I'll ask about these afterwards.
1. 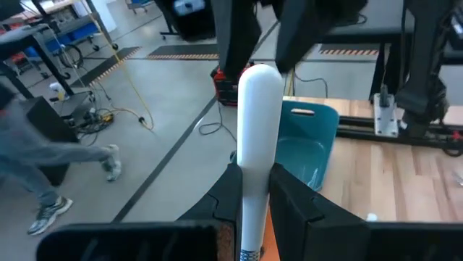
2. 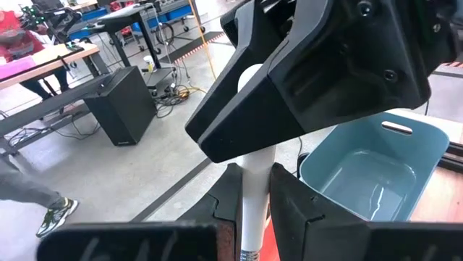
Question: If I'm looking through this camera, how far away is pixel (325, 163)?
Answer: I'd estimate 51.5 centimetres.

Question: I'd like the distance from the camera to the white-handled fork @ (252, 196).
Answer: The white-handled fork @ (252, 196) sits about 10.8 centimetres away.

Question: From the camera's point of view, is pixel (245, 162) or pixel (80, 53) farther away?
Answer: The more distant is pixel (80, 53).

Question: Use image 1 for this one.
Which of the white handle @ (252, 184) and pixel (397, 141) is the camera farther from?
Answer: Pixel (397, 141).

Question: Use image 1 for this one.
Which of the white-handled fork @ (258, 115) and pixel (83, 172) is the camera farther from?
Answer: Pixel (83, 172) is the farther one.

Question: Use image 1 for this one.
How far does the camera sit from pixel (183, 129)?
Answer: Somewhere near 223.0 centimetres.

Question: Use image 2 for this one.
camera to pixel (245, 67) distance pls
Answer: Pixel (245, 67) sits about 12.7 centimetres away.

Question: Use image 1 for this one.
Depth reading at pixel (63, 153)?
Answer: 148.6 centimetres.

